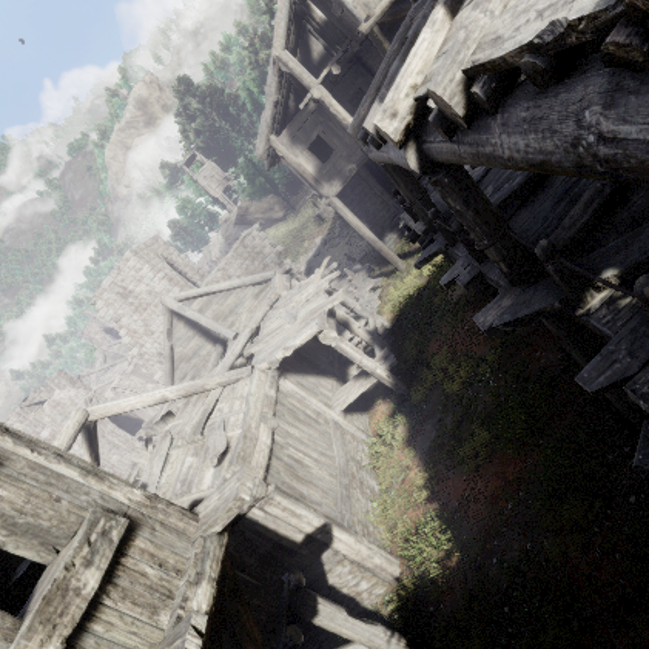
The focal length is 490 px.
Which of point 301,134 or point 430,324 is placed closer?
point 430,324

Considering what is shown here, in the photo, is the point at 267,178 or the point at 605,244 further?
the point at 267,178

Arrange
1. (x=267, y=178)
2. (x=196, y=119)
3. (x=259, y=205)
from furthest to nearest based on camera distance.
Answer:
1. (x=196, y=119)
2. (x=259, y=205)
3. (x=267, y=178)

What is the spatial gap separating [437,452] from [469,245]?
6599mm

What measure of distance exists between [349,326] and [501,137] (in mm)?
13881

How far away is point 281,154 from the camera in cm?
2044

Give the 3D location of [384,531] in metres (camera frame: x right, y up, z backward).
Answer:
(1.59, -5.38, -12.71)

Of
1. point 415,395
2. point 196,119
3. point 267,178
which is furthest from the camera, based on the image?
point 196,119

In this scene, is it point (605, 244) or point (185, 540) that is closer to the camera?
point (185, 540)

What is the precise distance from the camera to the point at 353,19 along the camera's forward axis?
15.2 meters

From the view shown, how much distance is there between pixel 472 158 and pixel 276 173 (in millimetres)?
49460

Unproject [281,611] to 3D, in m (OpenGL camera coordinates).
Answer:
(-0.68, -4.68, -8.09)

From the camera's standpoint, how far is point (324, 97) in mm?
17257

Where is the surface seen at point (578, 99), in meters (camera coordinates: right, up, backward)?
(1.23, 1.09, -2.30)

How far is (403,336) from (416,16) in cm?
1134

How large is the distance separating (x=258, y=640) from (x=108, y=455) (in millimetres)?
33237

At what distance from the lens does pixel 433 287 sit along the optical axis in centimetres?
1794

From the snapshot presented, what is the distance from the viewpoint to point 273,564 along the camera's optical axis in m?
11.4

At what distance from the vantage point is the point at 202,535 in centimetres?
484

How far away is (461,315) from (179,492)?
9.12m

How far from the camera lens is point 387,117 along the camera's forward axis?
5303mm

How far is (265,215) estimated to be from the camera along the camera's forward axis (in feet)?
198

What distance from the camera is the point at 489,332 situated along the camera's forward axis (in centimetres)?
606
